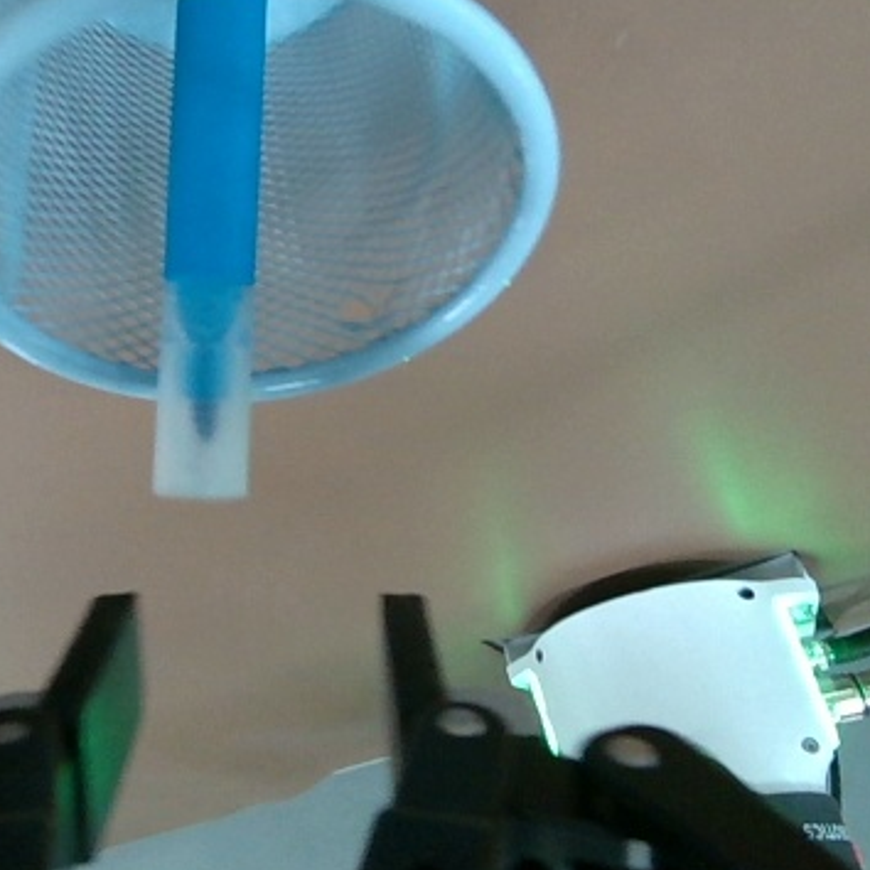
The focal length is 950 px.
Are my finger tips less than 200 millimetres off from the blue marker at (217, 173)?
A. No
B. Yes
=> B. Yes
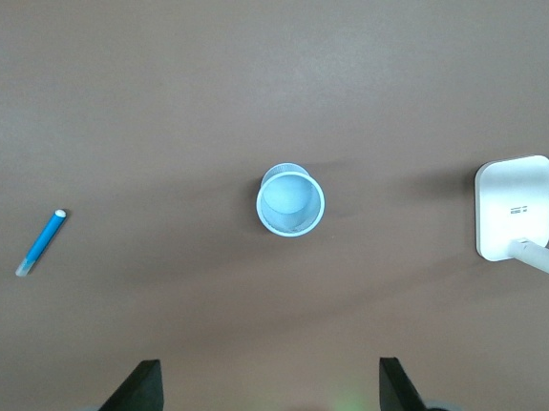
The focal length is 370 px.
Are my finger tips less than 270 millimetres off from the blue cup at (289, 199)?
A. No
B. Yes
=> A. No
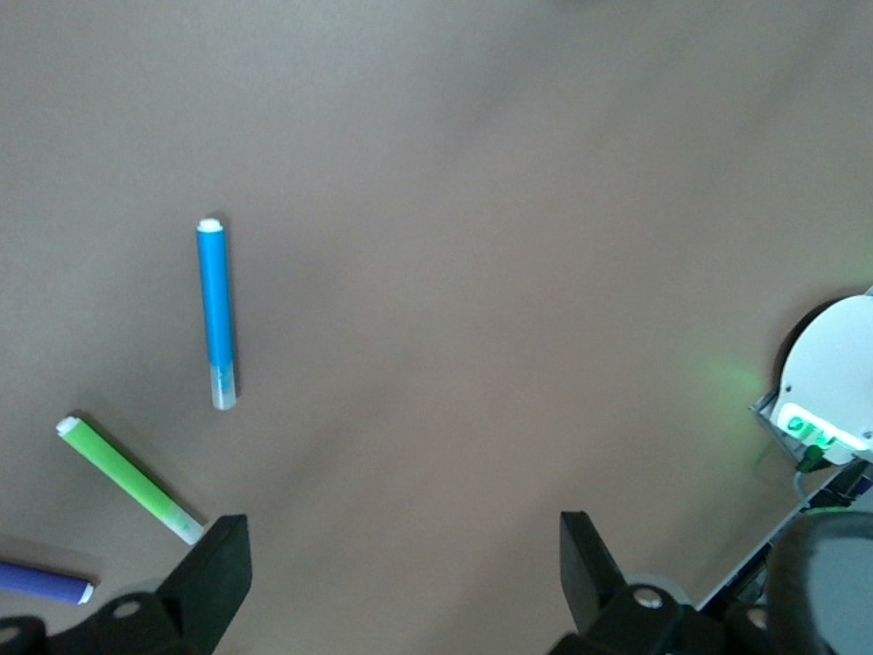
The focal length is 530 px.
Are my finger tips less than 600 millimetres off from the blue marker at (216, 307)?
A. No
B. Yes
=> B. Yes
